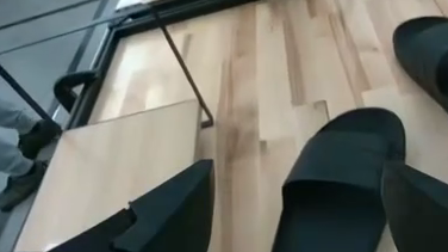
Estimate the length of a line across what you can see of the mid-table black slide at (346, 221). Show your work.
True span ≈ 8.9 cm
Opposite edges: (283, 204), (381, 231)
Span in pixels = √((381 - 283)² + (231 - 204)²) = 102 px
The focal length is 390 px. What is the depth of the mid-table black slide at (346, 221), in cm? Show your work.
Depth = focal length × true span / span in pixels = 390 × 8.9 / 102 = 34.0 cm
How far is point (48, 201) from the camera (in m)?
0.435
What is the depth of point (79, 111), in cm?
59.3
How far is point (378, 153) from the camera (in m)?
0.347
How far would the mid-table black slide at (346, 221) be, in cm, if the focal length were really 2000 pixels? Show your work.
Depth = focal length × true span / span in pixels = 2000 × 8.9 / 102 = 174.5 cm
